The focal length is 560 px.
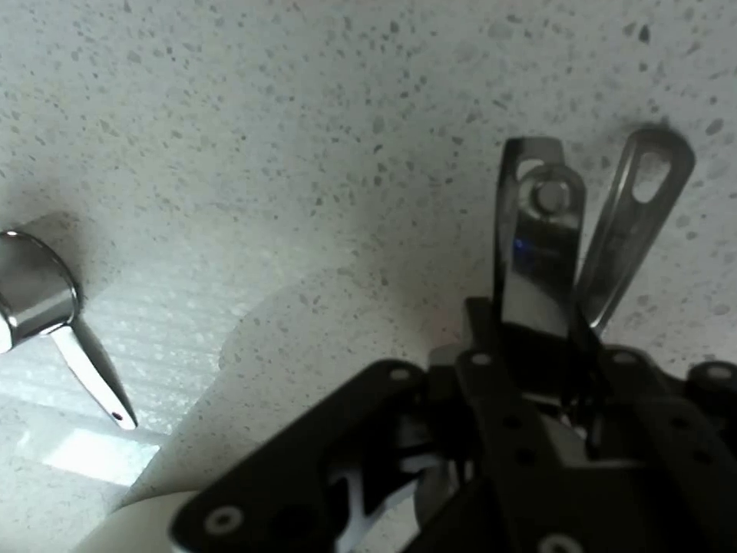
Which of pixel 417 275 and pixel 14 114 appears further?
pixel 14 114

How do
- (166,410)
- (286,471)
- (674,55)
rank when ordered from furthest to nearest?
(166,410)
(674,55)
(286,471)

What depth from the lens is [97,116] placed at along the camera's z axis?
0.752 feet

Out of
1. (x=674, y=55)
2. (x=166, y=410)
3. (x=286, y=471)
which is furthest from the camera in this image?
(x=166, y=410)

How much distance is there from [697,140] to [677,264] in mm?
40

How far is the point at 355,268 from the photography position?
0.721 ft

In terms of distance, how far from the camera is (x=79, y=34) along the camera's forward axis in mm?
214

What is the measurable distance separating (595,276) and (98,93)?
194mm

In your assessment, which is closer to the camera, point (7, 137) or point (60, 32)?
point (60, 32)

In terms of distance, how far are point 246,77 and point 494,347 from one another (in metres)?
0.128

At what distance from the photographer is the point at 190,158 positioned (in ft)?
0.730

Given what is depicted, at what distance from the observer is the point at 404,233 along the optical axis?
0.668 ft

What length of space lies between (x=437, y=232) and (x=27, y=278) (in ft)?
0.628

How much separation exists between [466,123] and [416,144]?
18mm

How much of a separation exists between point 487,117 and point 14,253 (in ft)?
0.734

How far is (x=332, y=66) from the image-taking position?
0.184 m

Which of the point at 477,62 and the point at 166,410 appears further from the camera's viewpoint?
the point at 166,410

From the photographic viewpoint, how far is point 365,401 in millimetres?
111

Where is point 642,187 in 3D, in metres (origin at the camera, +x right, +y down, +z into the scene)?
(0.082, -0.027, 0.163)

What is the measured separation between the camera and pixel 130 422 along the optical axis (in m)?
0.327

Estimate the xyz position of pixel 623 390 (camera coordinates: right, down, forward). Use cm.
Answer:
(5.2, 2.3, 11.2)

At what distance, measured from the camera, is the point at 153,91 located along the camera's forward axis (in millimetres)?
214

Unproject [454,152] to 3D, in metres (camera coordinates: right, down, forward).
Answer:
(0.028, -0.040, 0.182)
